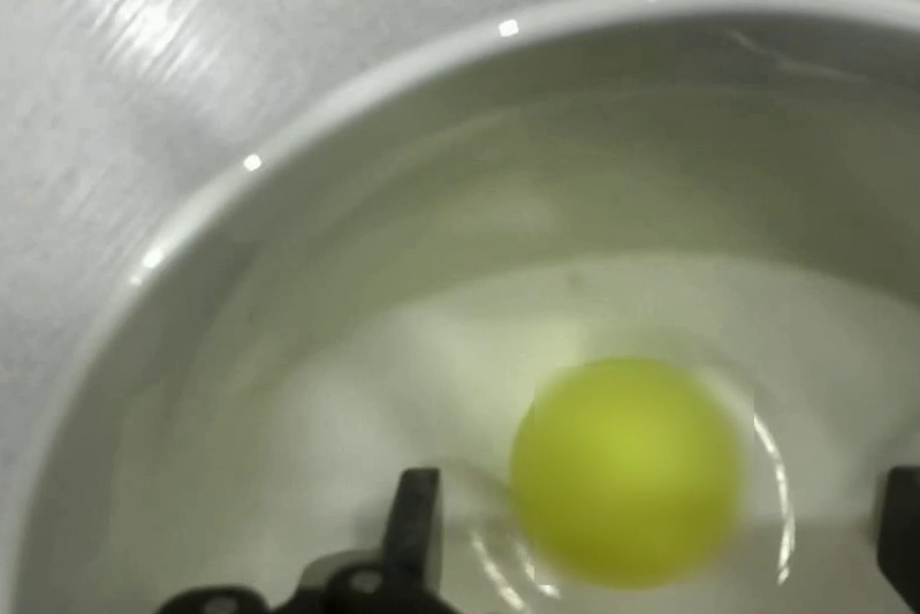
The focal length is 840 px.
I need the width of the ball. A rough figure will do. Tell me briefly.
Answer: The real width of the ball is roughly 0.04 m.
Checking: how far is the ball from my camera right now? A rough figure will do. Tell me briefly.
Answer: Along the camera's viewing axis, the ball is 0.15 m out.
